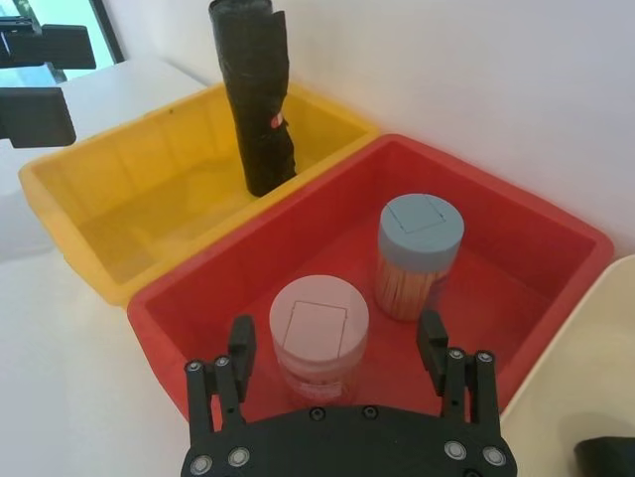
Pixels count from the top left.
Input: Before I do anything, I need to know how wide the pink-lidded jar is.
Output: 4.6cm
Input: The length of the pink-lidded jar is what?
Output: 6.7cm
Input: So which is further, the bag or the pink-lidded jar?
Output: The bag
